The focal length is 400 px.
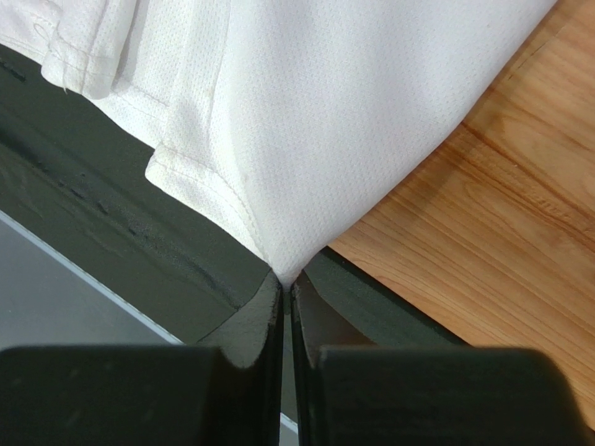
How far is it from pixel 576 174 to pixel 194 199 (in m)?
0.13

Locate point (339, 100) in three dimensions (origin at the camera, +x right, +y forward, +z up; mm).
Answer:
(12, 117, 36)

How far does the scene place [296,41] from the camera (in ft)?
0.38

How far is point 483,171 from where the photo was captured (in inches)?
4.82

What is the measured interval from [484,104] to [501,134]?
0.033ft

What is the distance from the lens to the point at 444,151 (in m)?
0.12

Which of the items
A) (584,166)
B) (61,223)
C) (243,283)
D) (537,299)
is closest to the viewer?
(584,166)

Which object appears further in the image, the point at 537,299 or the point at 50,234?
the point at 50,234

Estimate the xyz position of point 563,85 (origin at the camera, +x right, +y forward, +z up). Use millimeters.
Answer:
(69, 103, 36)

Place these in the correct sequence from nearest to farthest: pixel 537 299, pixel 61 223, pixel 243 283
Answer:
pixel 537 299 < pixel 243 283 < pixel 61 223

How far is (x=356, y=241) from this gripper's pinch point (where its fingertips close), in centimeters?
2.8

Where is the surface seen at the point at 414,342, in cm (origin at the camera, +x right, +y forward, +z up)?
(4.9, 16.7, -5.0)

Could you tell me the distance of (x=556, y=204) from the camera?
0.390ft

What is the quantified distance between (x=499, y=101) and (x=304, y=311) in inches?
3.10

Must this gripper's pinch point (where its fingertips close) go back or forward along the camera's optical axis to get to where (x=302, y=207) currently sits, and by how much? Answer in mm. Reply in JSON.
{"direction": "back", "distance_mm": 25}

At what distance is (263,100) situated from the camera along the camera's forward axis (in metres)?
0.12

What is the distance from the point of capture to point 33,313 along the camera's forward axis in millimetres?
302

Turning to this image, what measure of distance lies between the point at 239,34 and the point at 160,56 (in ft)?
0.12

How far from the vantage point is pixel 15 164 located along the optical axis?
0.693ft

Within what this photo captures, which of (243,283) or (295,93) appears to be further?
(243,283)

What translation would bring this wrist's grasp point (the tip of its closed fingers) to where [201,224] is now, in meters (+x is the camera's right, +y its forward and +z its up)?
(-0.041, 0.030, 0.016)

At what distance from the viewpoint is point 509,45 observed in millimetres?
101

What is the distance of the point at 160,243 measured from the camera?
198 mm

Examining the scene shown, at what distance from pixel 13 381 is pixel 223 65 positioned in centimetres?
11.7

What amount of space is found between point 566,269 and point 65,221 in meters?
0.23

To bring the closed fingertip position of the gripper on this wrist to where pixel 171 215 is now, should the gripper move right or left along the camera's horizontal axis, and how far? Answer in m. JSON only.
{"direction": "left", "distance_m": 0.055}

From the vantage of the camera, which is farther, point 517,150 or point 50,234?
point 50,234
